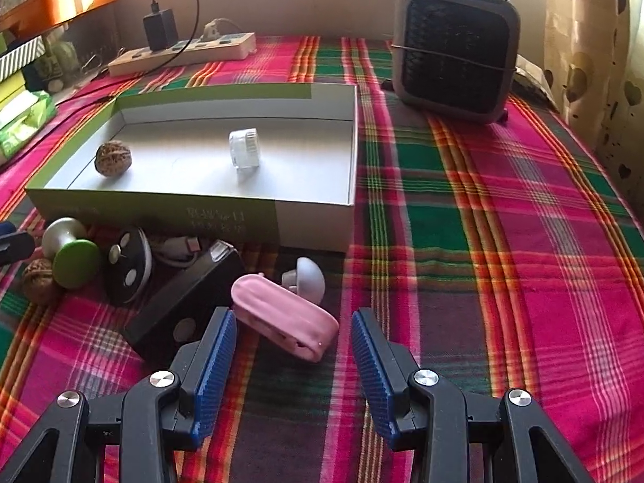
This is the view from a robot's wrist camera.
Question: In 'the walnut is ___ the camera than the black disc', which phrase, farther from or closer to, would make the sentence right?
(A) farther from
(B) closer to
Answer: A

Question: If the walnut were moved to exactly where the black block located at x=187, y=308 is, would it look smaller in the photo?
(A) no
(B) yes
Answer: A

